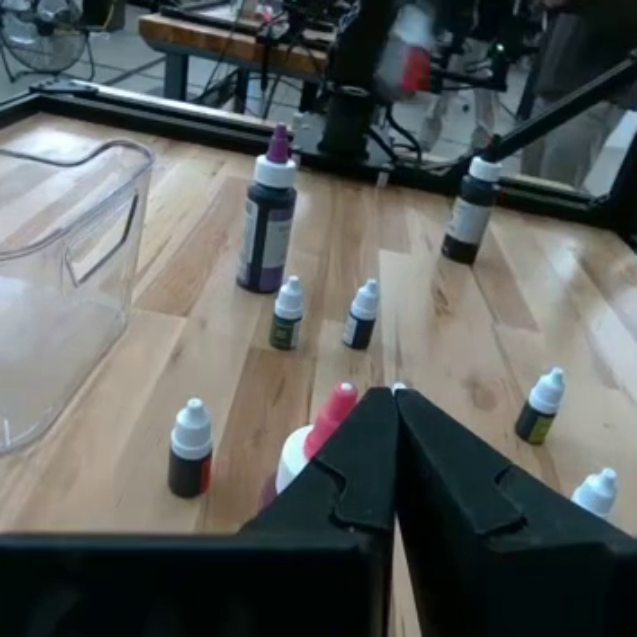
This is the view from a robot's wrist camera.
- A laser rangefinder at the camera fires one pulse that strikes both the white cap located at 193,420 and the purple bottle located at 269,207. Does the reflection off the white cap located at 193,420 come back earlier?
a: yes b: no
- a
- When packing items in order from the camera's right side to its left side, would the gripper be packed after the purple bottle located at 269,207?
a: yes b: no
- b
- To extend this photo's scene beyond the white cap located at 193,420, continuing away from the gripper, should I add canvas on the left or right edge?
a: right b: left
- b
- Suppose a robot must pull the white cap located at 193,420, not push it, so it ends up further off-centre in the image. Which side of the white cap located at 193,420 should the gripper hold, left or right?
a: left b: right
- a
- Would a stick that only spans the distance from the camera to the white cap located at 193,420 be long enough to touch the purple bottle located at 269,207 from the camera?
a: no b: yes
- a
